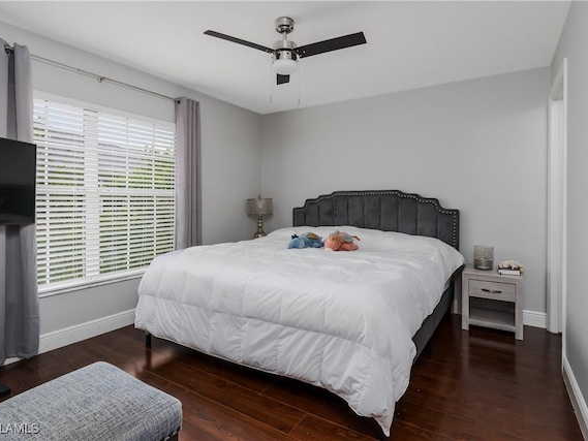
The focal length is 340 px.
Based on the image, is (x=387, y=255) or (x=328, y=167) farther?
(x=328, y=167)

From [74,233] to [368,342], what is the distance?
2709 mm

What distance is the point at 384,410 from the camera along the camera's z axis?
1596 mm

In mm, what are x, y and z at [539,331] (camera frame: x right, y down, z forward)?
(2303, 1035, 3145)

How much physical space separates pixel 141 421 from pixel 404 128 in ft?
12.4

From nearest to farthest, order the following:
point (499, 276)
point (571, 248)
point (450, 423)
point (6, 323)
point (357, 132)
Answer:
1. point (450, 423)
2. point (571, 248)
3. point (6, 323)
4. point (499, 276)
5. point (357, 132)

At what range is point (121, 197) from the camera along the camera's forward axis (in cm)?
337

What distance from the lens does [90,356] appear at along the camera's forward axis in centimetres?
270

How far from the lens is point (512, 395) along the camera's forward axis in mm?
2088

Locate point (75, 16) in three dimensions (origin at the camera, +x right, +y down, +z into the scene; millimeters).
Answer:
(-1562, -1467, 2458)

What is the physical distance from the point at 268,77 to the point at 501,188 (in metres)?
2.67

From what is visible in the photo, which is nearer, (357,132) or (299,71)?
(299,71)

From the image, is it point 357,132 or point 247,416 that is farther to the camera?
point 357,132

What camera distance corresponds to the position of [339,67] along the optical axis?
3307 mm

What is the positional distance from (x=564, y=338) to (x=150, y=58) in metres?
4.06

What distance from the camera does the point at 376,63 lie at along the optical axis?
3.20 m

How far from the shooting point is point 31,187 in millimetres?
2552

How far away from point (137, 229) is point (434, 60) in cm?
333

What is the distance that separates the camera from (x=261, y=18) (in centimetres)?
243

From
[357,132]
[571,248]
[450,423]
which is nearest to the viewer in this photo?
[450,423]

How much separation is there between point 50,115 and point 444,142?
3.78 meters

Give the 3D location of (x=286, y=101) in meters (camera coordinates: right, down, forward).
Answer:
(-0.09, -1.56, 4.47)

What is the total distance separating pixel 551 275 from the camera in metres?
3.10
